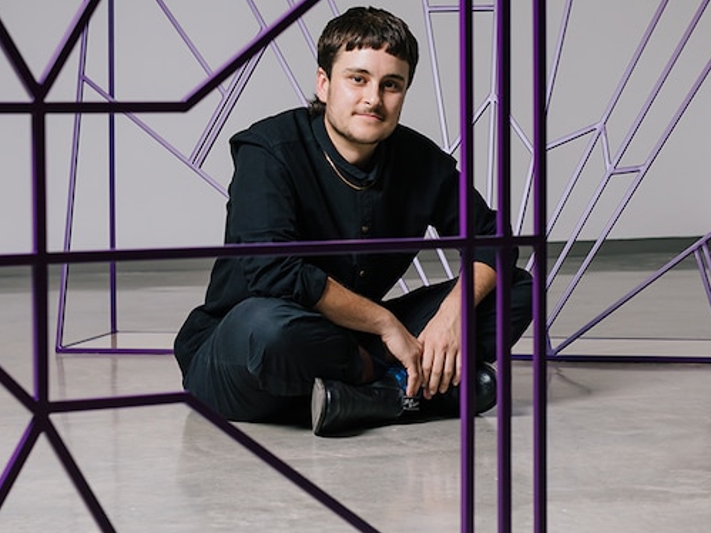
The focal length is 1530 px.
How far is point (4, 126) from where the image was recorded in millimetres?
6699

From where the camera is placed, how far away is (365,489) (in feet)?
8.19

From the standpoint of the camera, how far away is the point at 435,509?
7.73 ft

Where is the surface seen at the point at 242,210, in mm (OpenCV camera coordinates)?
(-220, -110, 3010)

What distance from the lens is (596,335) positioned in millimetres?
4550

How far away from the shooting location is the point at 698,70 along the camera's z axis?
25.4 ft

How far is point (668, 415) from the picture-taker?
317cm

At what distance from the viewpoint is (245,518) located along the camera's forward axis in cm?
230

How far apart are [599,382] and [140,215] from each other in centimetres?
372

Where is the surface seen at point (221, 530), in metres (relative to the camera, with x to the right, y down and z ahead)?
(-0.19, 0.38, 2.22)

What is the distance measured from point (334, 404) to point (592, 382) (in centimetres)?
92

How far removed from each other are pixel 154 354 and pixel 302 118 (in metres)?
1.26

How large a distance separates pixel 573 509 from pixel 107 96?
1928mm

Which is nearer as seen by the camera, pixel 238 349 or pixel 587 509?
pixel 587 509

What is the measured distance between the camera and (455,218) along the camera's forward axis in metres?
3.21

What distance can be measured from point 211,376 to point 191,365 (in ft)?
0.44

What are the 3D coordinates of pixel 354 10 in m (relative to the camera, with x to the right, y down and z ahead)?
(0.00, -0.51, 3.03)

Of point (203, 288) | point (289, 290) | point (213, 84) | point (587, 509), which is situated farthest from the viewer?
point (203, 288)

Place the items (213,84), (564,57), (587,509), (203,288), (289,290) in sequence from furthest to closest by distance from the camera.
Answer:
(564,57) > (203,288) > (289,290) > (587,509) > (213,84)

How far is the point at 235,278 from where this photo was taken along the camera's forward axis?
3.20 metres

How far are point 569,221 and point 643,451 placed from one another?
4.86 m

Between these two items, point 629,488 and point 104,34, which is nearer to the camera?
point 629,488

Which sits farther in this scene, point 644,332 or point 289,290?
point 644,332
